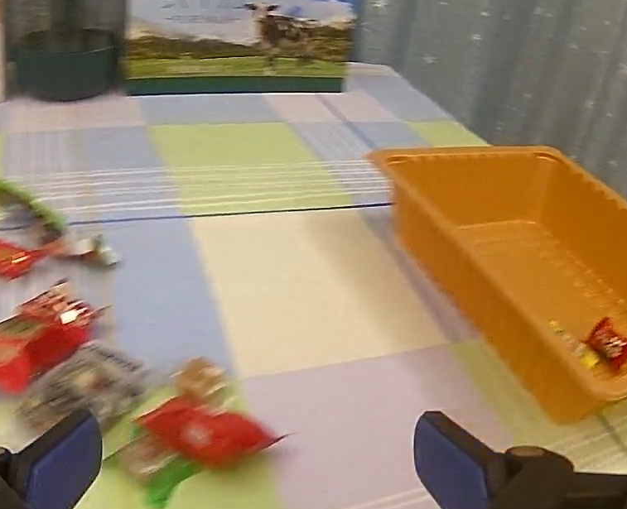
What distance separates point (341, 160) from the camera, in cm? Format: JSON
Answer: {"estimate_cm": 60.6}
Depth to point (448, 50), please. Report lengths in cm. Format: JSON
Answer: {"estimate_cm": 102.6}
Camera distance of point (284, 343), in cm? Format: JSON
Answer: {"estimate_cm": 38.3}
between point (508, 164) and point (204, 274) which is further from camera
Format: JSON
Answer: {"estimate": "point (508, 164)"}
Please determine whether point (80, 122) is closer to the camera than point (176, 413). Format: JSON
Answer: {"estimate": false}
how far apart point (448, 50) and point (80, 122)
Report lengths in cm. Format: JSON
Answer: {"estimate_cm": 67.9}
